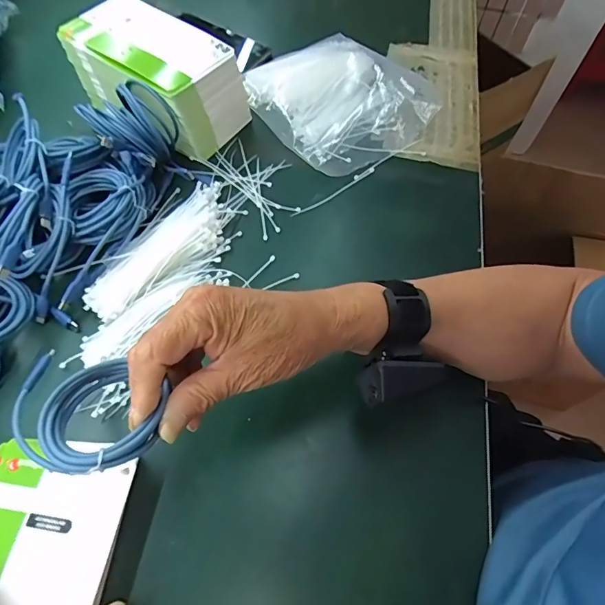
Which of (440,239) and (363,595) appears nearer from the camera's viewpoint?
(363,595)

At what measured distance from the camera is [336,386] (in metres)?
0.38

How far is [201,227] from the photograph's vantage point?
0.44 meters

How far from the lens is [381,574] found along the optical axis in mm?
339

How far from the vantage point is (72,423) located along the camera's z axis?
1.197 feet

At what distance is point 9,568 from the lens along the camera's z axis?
0.29 m

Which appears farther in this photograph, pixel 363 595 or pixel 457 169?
pixel 457 169

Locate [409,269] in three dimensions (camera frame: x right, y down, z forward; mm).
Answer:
(112, -35, 461)

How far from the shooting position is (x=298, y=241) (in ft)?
1.51

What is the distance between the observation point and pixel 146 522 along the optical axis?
1.063 ft

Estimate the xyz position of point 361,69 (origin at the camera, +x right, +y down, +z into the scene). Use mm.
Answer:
(73, -287, 541)

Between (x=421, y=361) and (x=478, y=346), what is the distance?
0.05m

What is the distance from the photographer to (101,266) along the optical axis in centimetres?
41.4

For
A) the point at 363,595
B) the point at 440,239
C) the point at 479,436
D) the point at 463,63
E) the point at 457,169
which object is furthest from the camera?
the point at 463,63

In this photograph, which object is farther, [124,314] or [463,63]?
[463,63]

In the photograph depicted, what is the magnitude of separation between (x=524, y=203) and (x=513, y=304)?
30.46 inches

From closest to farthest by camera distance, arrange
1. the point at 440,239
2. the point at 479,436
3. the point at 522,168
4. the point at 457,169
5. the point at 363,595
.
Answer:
the point at 363,595
the point at 479,436
the point at 440,239
the point at 457,169
the point at 522,168

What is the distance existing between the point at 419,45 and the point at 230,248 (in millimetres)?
433

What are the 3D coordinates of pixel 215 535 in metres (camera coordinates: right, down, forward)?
(-0.067, 0.179, 0.336)

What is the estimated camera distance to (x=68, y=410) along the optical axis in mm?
269

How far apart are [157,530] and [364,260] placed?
307 mm

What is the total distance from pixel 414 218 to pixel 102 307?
328mm

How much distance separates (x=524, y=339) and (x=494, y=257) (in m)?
0.86
